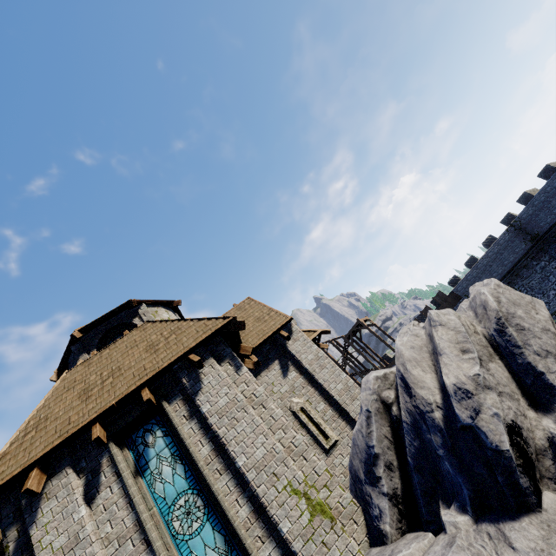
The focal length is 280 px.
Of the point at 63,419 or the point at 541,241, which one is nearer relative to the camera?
the point at 63,419

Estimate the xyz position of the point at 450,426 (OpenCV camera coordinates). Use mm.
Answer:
(3215, 2778, 5184)

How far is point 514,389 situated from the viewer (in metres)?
5.21

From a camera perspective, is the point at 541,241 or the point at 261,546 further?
the point at 541,241

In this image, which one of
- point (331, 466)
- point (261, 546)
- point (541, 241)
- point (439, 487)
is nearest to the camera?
point (439, 487)

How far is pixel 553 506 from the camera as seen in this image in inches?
169

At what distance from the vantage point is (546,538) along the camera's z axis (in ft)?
12.8

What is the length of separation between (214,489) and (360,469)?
324cm

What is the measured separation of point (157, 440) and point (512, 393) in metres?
7.76

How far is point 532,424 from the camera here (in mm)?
4906

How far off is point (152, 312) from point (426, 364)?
39.4ft

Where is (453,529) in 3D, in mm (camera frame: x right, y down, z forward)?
(2893, 4156, 4594)

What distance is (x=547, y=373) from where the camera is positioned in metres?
5.04

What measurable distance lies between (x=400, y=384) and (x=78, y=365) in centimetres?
1011

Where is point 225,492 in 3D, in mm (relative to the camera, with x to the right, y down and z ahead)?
(-1164, 4742, 6156)

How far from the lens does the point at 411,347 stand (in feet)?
21.3

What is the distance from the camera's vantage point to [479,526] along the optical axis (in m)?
4.37

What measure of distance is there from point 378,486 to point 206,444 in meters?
3.94

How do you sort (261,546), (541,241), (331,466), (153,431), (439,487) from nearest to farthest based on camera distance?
1. (439,487)
2. (261,546)
3. (153,431)
4. (331,466)
5. (541,241)

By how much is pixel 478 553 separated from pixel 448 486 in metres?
1.04

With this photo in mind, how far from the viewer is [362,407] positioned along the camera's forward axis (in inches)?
259

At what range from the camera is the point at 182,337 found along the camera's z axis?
8406 millimetres

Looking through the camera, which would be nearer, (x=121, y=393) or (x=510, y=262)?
(x=121, y=393)
